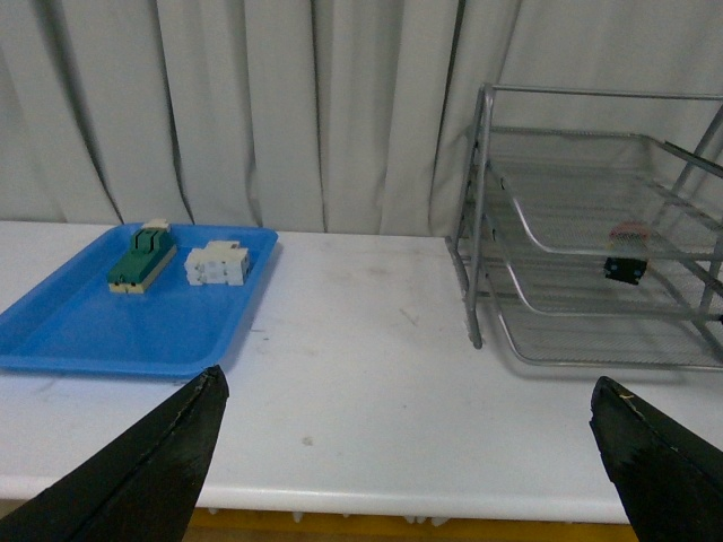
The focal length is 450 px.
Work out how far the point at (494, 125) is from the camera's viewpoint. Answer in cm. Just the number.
63.8

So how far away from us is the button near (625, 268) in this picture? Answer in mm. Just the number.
595

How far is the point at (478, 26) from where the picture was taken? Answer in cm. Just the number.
56.6

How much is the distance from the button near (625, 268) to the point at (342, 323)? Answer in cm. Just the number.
38.2

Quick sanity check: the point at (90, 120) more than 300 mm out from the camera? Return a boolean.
True

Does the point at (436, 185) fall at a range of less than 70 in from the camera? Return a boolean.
True

